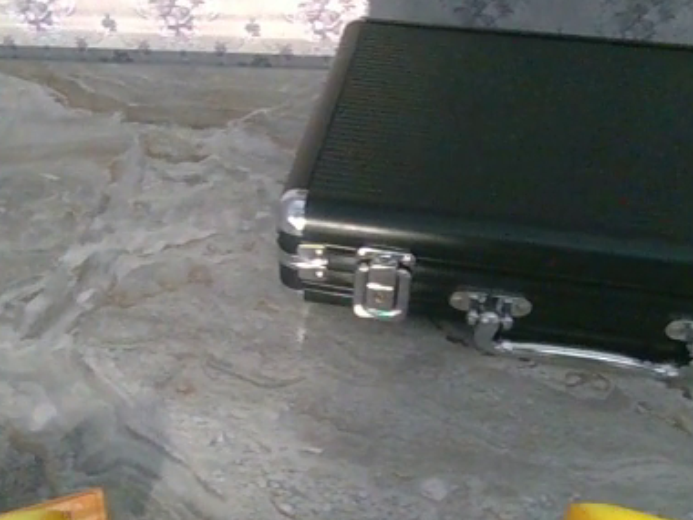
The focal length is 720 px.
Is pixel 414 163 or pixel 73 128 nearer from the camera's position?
pixel 414 163

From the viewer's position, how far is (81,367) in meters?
0.337

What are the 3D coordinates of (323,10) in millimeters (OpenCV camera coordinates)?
(-18, -189, 547)

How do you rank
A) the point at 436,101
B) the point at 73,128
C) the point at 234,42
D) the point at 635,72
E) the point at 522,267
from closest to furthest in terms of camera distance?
the point at 522,267 < the point at 436,101 < the point at 635,72 < the point at 73,128 < the point at 234,42

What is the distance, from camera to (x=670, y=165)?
351 mm

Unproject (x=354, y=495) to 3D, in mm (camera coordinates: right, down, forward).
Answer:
(3, 97, 294)

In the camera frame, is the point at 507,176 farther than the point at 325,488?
Yes

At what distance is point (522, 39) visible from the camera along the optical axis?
44.0 centimetres

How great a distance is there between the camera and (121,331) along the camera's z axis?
0.354 metres

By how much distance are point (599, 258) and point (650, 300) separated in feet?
0.103

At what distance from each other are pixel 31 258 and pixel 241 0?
267mm

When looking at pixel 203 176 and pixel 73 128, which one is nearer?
pixel 203 176

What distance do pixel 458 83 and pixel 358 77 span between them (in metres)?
0.055

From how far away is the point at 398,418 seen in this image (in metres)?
0.322

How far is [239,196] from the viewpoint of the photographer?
1.422ft

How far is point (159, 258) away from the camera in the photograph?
0.393 meters

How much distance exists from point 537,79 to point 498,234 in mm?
134

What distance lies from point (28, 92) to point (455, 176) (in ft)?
1.140

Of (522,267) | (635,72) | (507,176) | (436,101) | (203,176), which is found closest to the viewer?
(522,267)

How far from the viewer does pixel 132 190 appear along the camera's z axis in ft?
1.431

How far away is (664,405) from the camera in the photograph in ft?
1.086

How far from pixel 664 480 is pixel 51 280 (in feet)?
1.027

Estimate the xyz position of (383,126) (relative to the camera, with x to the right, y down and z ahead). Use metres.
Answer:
(0.018, -0.067, 0.367)
